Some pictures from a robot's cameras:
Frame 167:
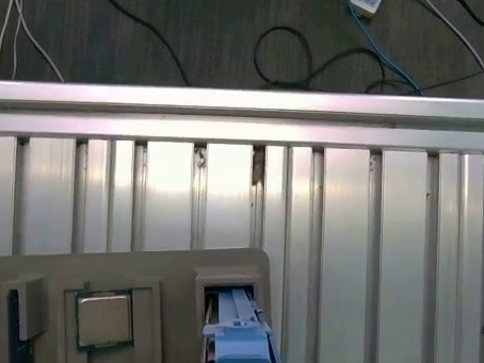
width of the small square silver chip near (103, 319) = 3.2 centimetres.
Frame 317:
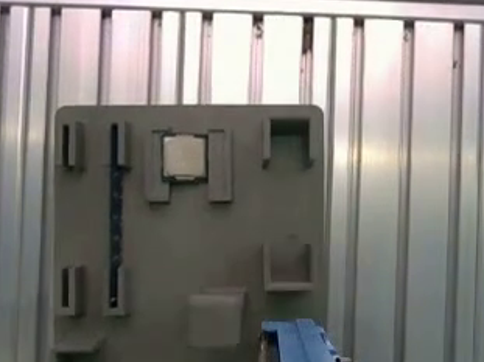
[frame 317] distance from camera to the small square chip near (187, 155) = 46.9 centimetres.
